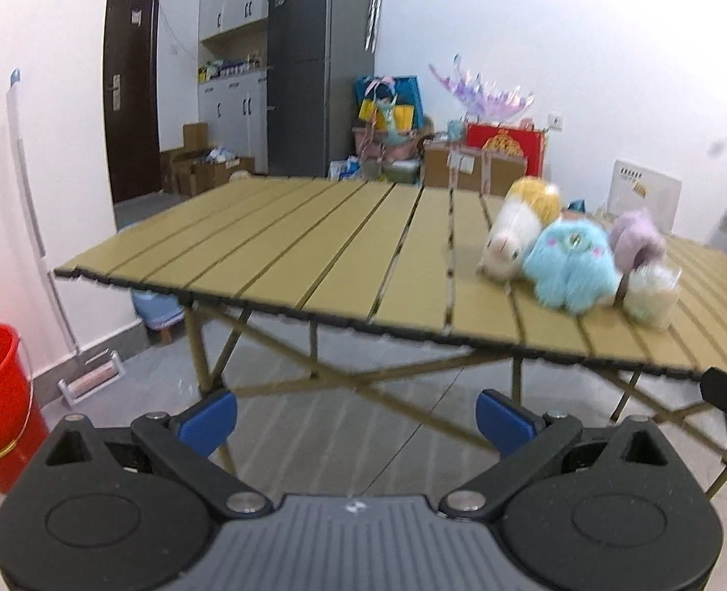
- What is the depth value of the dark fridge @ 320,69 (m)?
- approximately 1.939 m
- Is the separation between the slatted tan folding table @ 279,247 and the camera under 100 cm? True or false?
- true
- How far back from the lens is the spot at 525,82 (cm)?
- approximately 181.0 cm
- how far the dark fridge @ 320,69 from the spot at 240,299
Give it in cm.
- approximately 211.7 cm
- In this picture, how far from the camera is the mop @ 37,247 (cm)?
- approximately 64.5 cm
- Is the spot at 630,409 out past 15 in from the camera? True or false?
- true
